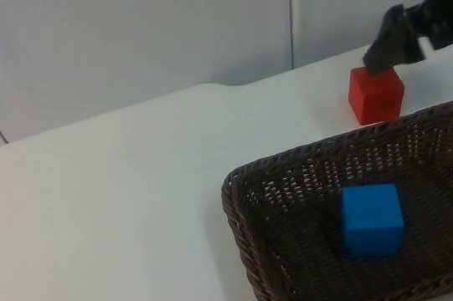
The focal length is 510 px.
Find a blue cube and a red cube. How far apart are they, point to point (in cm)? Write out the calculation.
Blue cube: at (373, 217), depth ≈ 46.4 cm
Red cube: at (376, 95), depth ≈ 59.3 cm
Gap in the image plane ≈ 14.2 cm
Depth gap = 59.3 − 46.4 = 12.9 cm
Straight-line distance = √(gap in the image plane² + depth gap²) = √(14.2² + 12.9²) = 19.2 cm
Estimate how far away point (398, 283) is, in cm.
48.2
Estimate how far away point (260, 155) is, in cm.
61.3
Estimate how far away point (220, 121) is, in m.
0.653
